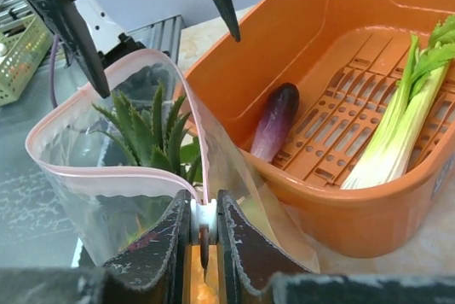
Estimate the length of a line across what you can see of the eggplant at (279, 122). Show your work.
Actual size ~ 4.4 cm
Opposite edges: (260, 115), (291, 127)
Size in pixels = sqrt((291 - 260)**2 + (127 - 115)**2) = 33 px
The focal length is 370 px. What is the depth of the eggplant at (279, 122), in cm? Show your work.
Depth = focal length * actual size / size in pixels = 370 * 4.4 / 33 = 49.3 cm
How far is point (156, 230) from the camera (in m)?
0.10
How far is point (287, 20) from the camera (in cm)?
50.2
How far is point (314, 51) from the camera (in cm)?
56.2
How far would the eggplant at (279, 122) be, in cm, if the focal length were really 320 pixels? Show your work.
Depth = focal length * actual size / size in pixels = 320 * 4.4 / 33 = 42.7 cm
